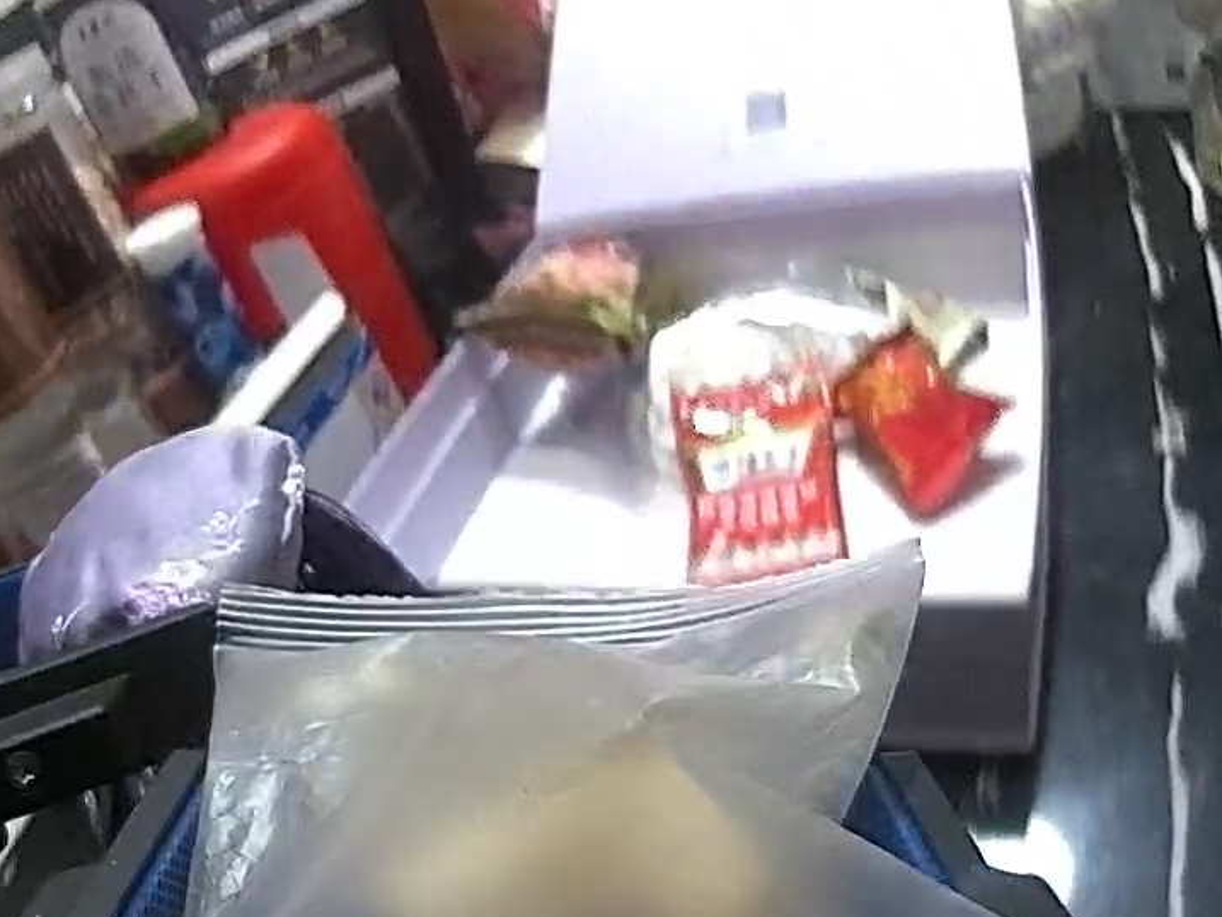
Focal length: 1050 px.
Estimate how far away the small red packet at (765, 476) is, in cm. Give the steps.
Actual size: about 5.1 cm
Edge pixels: (686, 485), (835, 469)
Size in the image = sqrt((835 - 686)^2 + (485 - 469)^2) = 150 px
Distance = focal length * actual size / size in the image = 1050 * 5.1 / 150 = 35.7 cm
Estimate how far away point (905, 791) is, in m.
0.09
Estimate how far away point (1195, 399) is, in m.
0.33
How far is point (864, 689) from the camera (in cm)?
9.5
